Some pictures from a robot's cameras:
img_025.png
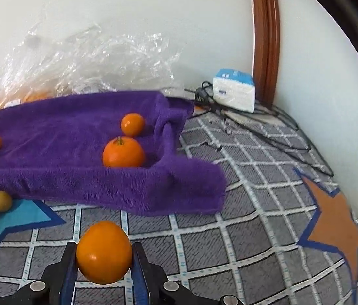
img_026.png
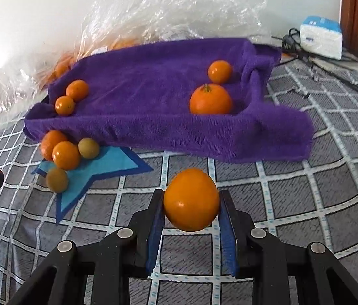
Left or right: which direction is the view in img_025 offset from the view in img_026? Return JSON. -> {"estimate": "right"}
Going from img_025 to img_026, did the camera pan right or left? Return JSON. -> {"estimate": "left"}
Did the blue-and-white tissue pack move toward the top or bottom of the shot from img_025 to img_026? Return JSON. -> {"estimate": "top"}
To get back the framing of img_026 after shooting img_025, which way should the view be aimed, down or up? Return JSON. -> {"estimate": "down"}
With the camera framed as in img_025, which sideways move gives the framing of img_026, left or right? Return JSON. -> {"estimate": "left"}
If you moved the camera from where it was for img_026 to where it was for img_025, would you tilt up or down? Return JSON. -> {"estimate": "up"}
